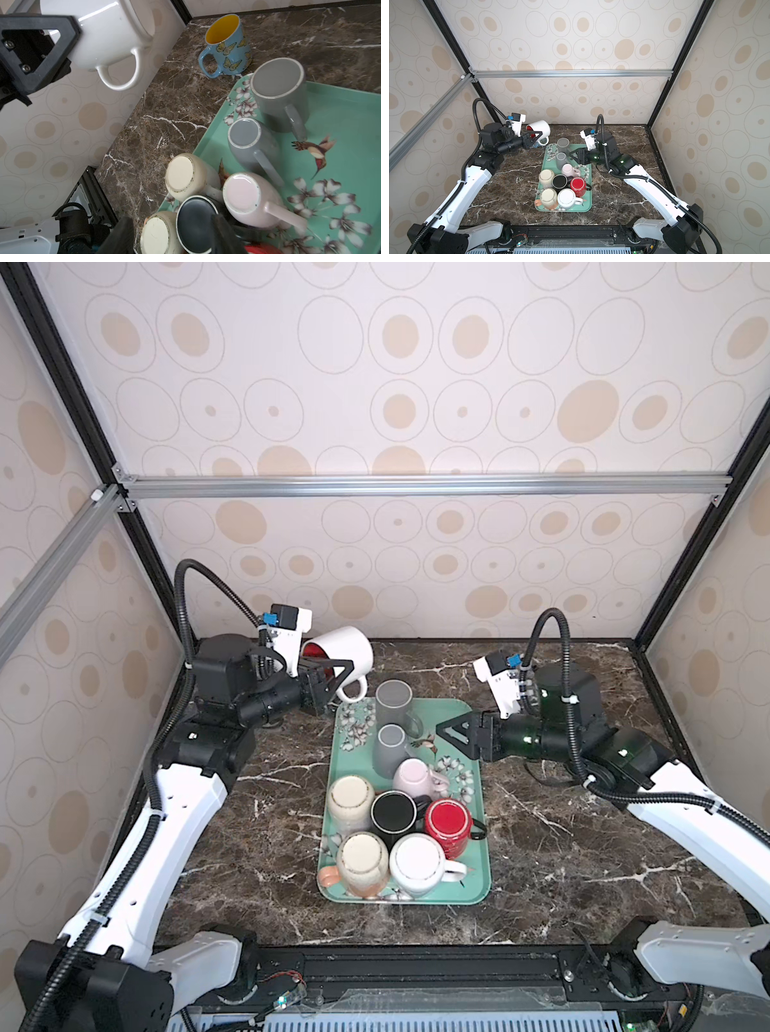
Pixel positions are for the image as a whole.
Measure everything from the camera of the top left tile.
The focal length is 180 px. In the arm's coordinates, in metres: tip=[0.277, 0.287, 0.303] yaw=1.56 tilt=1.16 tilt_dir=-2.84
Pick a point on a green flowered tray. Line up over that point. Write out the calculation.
Green flowered tray: at (358, 145)
Going straight down, the gripper lands at: (268, 244)
Gap right in the picture: about 0.158 m
Gap up in the picture: about 0.124 m
Picture right, in the arm's axes = (cos(yaw), sin(yaw)) = (cos(1.56), sin(1.56)) = (0.011, 1.000)
Picture up, in the arm's axes = (-sin(yaw), cos(yaw)) = (-1.000, 0.011)
Move = gap right * picture right + gap up * picture up = 0.158 * (0.011, 1.000) + 0.124 * (-1.000, 0.011) = (-0.122, 0.159) m
Target = tip + move = (0.277, 0.287) + (-0.122, 0.159) = (0.155, 0.446) m
Distance to move = sqrt((-0.122)^2 + 0.159^2) = 0.200 m
Already lined up (within 0.02 m)? 0.200 >= 0.02, so no
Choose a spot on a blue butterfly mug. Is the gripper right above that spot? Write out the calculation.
Blue butterfly mug: at (225, 48)
Going straight down, the gripper lands at: (268, 244)
Gap right in the picture: about 0.018 m, ignoring height (the point only appears left of the landing spot because of the viewpoint)
Gap up in the picture: about 0.355 m
Picture right, in the arm's axes = (cos(yaw), sin(yaw)) = (cos(1.56), sin(1.56)) = (0.011, 1.000)
Picture up, in the arm's axes = (-sin(yaw), cos(yaw)) = (-1.000, 0.011)
Move = gap right * picture right + gap up * picture up = 0.018 * (0.011, 1.000) + 0.355 * (-1.000, 0.011) = (-0.355, 0.022) m
Target = tip + move = (0.277, 0.287) + (-0.355, 0.022) = (-0.078, 0.309) m
Distance to move = sqrt((-0.355)^2 + 0.022^2) = 0.356 m
Lined up (within 0.02 m)? 0.356 >= 0.02, so no
